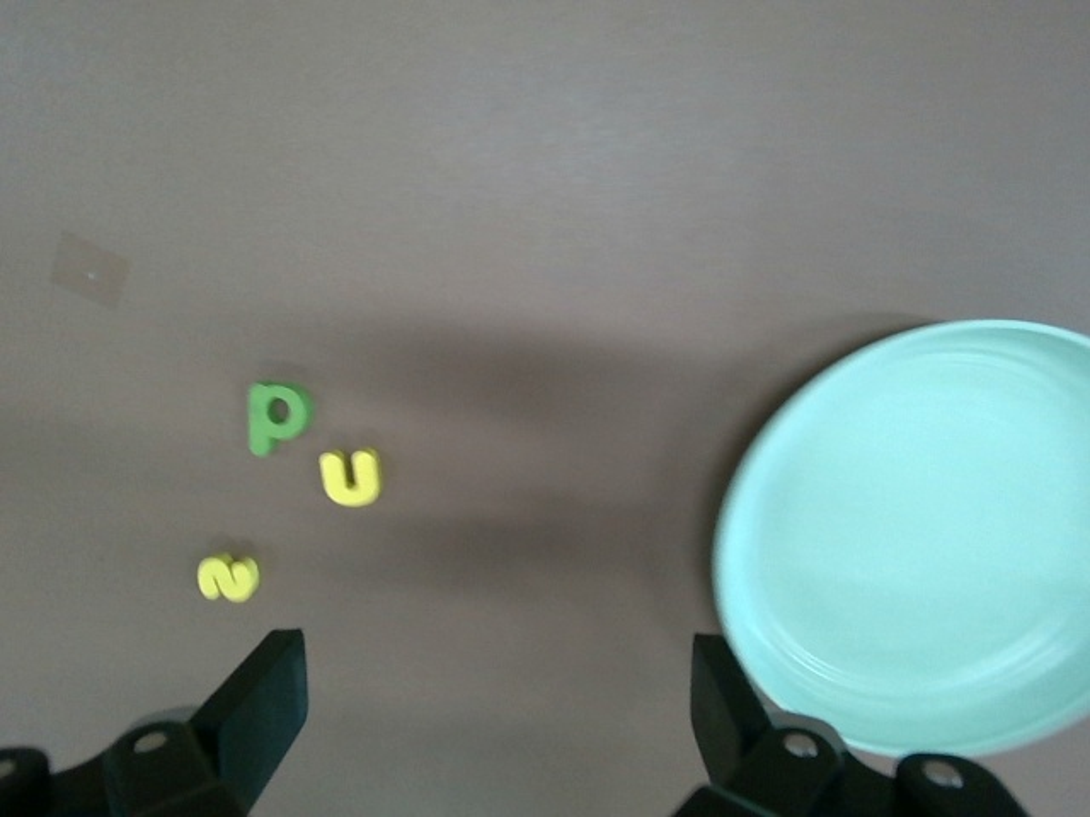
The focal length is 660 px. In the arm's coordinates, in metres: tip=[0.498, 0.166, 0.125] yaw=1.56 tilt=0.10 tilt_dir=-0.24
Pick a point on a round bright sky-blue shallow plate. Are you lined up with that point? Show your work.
Round bright sky-blue shallow plate: pixel (903, 557)
Where the gripper would land: (528, 483)
Offset right in the picture ≈ 0.169 m
Offset up in the picture ≈ -0.036 m
Picture right, in the arm's axes = (cos(yaw), sin(yaw)) = (cos(1.56), sin(1.56)) = (0.011, 1.000)
Picture up, in the arm's axes = (-sin(yaw), cos(yaw)) = (-1.000, 0.011)
Move = offset right × picture right + offset up × picture up = 0.169 × (0.011, 1.000) + (-0.036) × (-1.000, 0.011) = (0.038, 0.169) m
New position = tip + move = (0.498, 0.166) + (0.038, 0.169) = (0.536, 0.335) m
Distance to move = √(0.038² + 0.169²) = 0.173 m
Lined up (within 0.02 m)? 0.173 ≥ 0.02, so no
